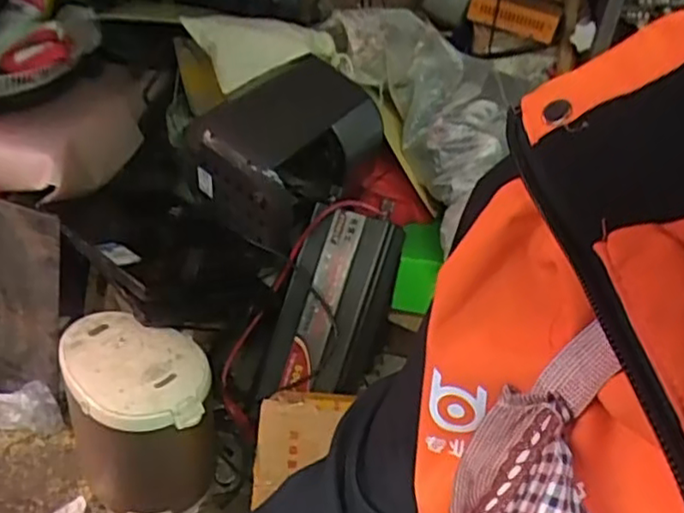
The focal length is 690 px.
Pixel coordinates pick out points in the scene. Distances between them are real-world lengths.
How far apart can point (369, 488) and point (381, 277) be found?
1155mm

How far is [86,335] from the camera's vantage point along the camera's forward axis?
1.254 meters

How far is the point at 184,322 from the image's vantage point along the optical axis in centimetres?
132.0

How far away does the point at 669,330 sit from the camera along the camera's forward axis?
15.7 cm

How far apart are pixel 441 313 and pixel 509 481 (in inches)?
2.45

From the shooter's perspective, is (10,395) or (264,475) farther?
(10,395)

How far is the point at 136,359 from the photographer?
1186 millimetres

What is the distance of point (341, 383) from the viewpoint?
1.410 meters

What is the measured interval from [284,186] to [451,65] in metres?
0.535

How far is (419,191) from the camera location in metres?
1.649

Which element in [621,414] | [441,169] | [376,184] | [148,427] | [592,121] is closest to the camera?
[621,414]

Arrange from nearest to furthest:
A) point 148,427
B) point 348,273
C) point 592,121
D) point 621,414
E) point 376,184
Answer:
point 621,414 < point 592,121 < point 148,427 < point 348,273 < point 376,184

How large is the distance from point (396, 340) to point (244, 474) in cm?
53.1

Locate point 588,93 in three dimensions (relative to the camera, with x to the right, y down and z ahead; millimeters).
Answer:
(88, -58, 244)

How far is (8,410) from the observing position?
1419 mm

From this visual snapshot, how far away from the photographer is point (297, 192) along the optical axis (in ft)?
5.260

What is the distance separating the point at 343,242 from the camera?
1444 millimetres

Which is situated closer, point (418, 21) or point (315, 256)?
point (315, 256)

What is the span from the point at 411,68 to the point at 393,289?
54.4cm

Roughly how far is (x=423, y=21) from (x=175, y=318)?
963 mm

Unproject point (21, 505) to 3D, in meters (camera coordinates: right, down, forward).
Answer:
(-0.609, 0.473, 1.307)

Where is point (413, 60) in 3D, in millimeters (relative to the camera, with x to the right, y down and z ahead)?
(173, -474, 1665)

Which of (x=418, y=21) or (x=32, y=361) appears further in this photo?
(x=418, y=21)
